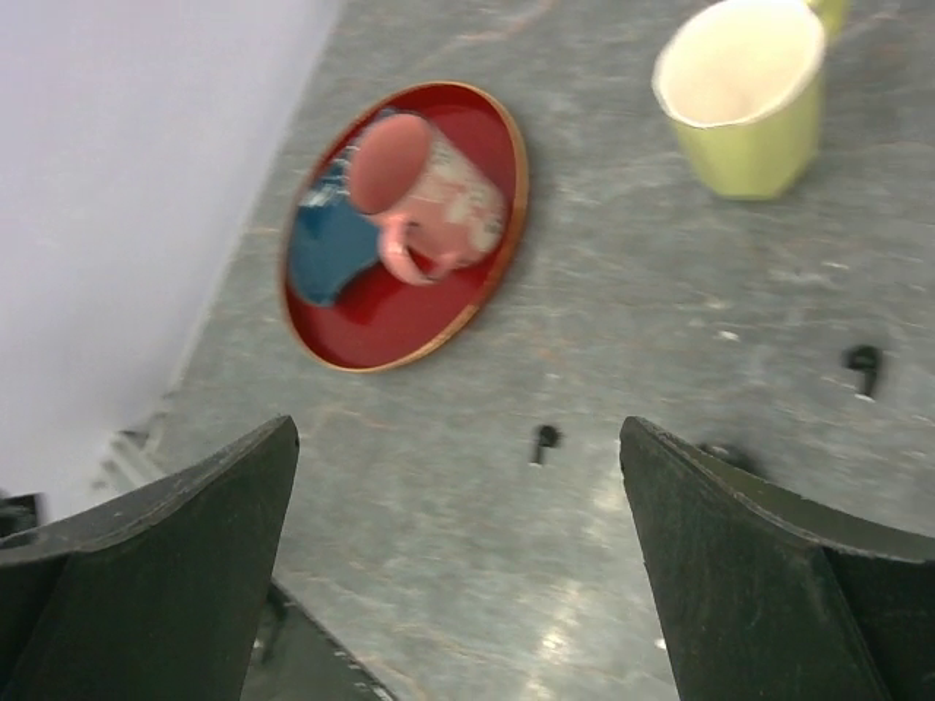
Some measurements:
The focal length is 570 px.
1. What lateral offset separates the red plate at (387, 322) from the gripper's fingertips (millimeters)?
70 left
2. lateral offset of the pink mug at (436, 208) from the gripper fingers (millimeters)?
18 left
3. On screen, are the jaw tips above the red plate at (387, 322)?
no
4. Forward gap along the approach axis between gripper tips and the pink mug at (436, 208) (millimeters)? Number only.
280
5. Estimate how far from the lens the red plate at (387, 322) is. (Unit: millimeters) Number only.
549
